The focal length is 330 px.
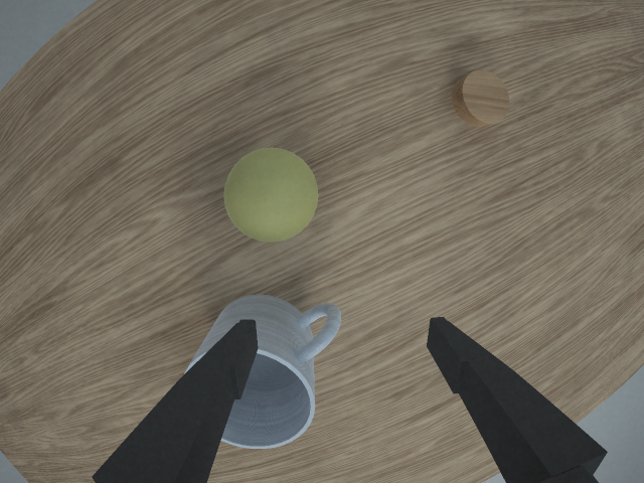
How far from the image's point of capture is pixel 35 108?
228 millimetres

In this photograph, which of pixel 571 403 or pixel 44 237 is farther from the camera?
pixel 571 403

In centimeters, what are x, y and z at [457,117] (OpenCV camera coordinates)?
(11.7, -10.7, 25.1)

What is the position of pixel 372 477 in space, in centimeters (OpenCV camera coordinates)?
(6.3, 29.5, 33.0)

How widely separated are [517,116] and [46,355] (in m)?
0.584

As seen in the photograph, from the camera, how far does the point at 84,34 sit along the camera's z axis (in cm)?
21.7

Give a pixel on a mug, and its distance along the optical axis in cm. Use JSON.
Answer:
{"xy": [270, 381], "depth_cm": 28.8}

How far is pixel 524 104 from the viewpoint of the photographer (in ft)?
0.819

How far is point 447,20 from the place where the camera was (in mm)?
233

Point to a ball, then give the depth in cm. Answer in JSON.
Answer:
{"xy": [271, 194], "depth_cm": 19.4}

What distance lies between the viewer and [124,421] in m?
0.303

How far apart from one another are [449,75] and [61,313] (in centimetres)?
45.7

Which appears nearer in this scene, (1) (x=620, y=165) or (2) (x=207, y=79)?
(2) (x=207, y=79)

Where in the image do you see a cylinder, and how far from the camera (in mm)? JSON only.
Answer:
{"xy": [480, 99], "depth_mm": 228}

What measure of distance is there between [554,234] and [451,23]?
0.231 metres

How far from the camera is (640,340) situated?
0.319 meters

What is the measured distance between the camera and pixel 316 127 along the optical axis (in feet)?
0.819

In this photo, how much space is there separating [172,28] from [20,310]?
36.3 cm

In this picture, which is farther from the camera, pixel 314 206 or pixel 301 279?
pixel 301 279

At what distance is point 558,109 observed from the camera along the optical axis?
0.251 metres
